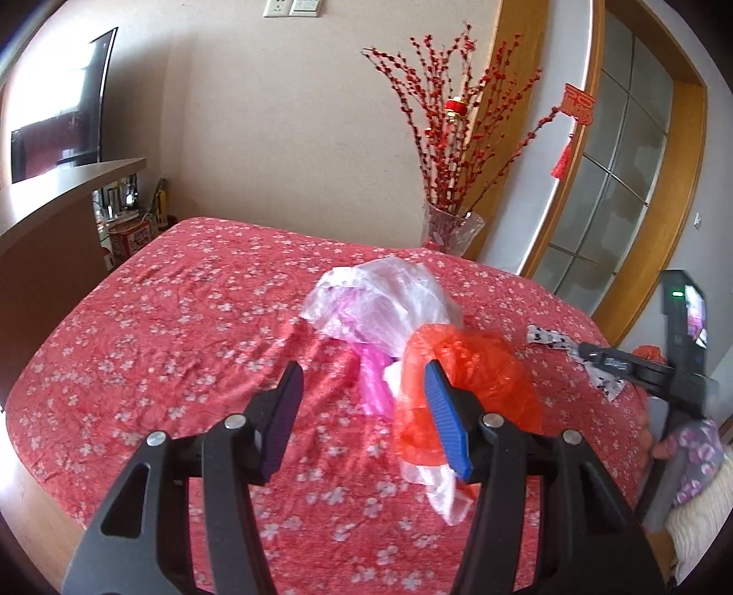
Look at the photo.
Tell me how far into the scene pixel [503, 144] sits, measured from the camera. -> ~26.8 in
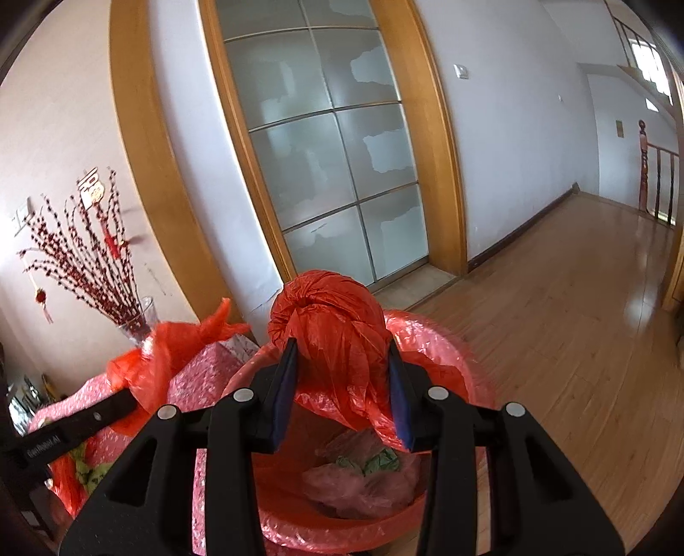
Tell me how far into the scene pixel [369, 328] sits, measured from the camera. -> ~4.4 in
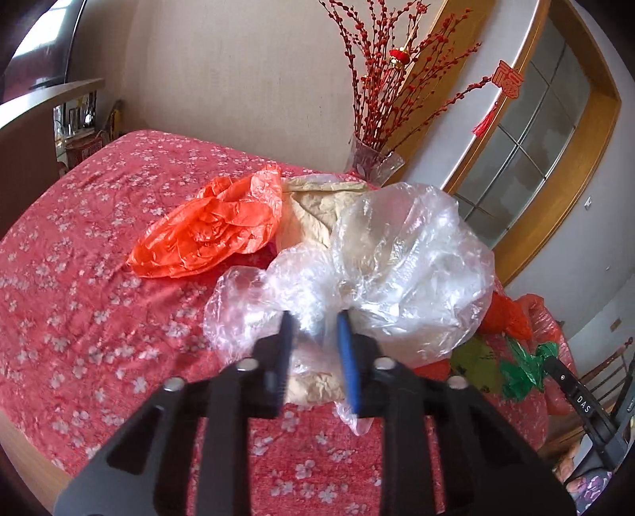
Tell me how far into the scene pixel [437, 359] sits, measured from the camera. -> ~5.0 in
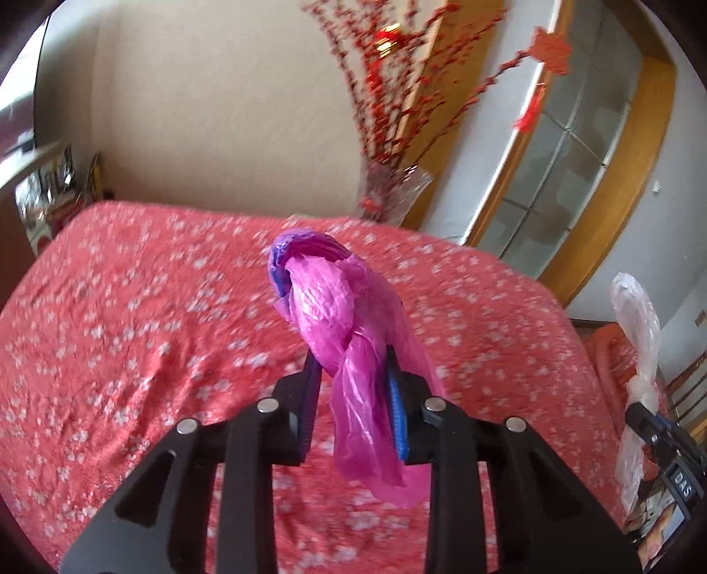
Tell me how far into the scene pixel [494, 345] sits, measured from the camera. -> ~9.1 in
